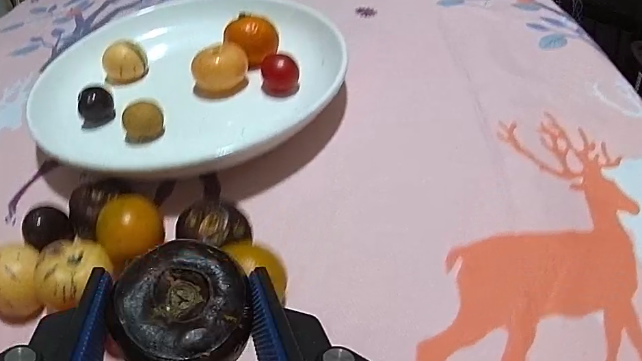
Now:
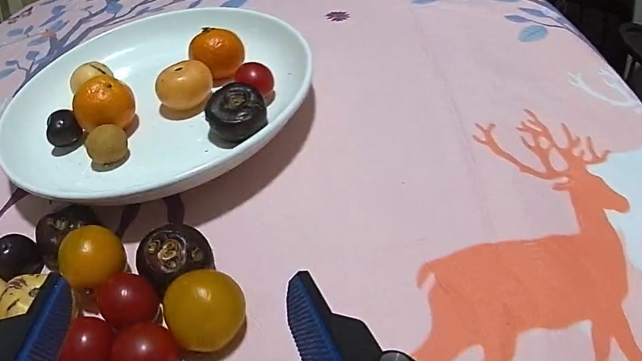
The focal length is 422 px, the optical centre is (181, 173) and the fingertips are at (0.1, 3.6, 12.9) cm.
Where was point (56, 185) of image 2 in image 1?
[90, 157]
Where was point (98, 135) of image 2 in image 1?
[133, 110]
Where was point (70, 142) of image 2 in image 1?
[102, 117]
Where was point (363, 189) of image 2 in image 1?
[394, 175]
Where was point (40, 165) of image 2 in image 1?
[73, 137]
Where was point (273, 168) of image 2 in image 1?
[309, 151]
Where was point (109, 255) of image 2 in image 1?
[149, 226]
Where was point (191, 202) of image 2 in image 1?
[227, 180]
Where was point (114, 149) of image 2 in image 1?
[150, 124]
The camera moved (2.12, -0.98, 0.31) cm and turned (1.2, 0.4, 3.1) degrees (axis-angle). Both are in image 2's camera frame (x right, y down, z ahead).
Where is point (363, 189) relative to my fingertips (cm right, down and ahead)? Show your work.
Match in image 1: (394, 175)
Lens distortion: too large to triangulate
Depth by eye ~ 23.1 cm
Right of the camera ~ 10.7 cm
Down from the camera ~ 1.0 cm
Offset = (right, down, depth) - fingertips = (10.7, 1.0, 23.1) - (0.1, 3.6, 12.9) = (10.6, -2.6, 10.2) cm
Between the fingers? no
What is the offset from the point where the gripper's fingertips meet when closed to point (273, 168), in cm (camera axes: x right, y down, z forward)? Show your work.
Match in image 1: (309, 151)
Lens distortion: small
With the camera's turn undone = (309, 151) rotated by (-1.2, -0.4, -3.1) degrees = (305, 153)
Parallax in x = 305 - 273 = 32 px
Pixels from centre = 305 - 181 = 124 px
Depth = (focal length * move right - pixels from centre * move ahead) / parallax = (422 * 2.12 - 124 * 0.31) / 32 = (894.64 - 38.44) / 32 = 856.2 / 32 = 26.8 cm
Right of the camera ~ 6.0 cm
Down from the camera ~ -0.3 cm
Offset = (right, down, depth) - fingertips = (6.0, -0.3, 26.8) - (0.1, 3.6, 12.9) = (5.9, -3.9, 13.9) cm
Between the fingers? no
